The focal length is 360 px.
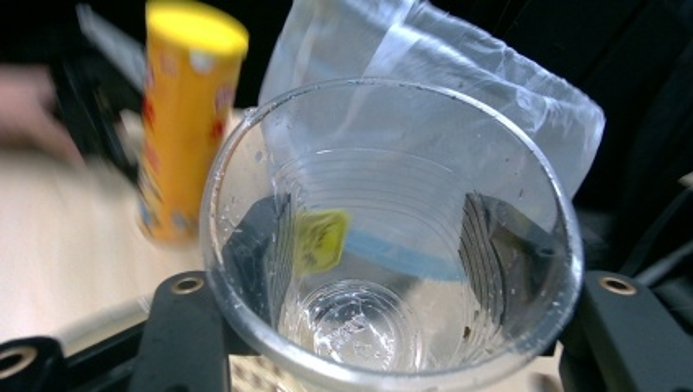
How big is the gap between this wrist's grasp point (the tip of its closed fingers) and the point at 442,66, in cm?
11.3

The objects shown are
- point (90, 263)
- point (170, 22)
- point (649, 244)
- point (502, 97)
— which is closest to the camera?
point (502, 97)

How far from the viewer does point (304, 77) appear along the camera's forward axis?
25.5cm

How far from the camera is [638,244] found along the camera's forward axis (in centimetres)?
175.0

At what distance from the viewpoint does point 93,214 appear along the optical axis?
0.352 meters

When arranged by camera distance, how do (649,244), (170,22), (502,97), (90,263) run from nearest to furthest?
(502,97) → (170,22) → (90,263) → (649,244)

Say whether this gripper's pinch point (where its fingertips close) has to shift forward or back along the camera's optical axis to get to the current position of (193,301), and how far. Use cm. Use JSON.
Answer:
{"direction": "back", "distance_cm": 4.7}

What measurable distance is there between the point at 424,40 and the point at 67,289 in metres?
0.329

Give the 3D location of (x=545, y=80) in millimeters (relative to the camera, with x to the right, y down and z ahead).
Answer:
(181, -105, 321)

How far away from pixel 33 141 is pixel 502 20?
1521mm

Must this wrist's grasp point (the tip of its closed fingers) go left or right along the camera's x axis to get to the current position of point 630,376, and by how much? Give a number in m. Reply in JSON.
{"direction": "right", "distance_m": 0.032}

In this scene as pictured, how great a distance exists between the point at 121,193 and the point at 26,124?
0.104 meters

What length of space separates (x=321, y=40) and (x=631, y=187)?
7.023ft

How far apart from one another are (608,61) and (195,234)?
163.6 centimetres

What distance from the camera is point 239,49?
0.868ft

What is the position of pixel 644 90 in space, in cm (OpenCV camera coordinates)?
(141.8, -49.8, 167.3)

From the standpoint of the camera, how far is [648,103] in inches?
68.02

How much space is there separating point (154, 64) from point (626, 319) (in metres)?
0.286

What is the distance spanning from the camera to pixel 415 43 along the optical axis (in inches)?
7.35

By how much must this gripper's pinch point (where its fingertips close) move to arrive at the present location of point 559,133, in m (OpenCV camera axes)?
(0.117, -0.043, 0.096)

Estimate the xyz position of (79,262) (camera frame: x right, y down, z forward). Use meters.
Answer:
(-0.234, 0.059, 0.309)

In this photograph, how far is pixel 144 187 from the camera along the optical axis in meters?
0.323

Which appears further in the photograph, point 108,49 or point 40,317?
point 108,49

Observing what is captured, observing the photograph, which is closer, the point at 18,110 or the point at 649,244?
the point at 18,110

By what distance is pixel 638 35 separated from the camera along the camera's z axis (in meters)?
1.329

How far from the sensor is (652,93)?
169.9cm

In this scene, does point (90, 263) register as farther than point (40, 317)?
Yes
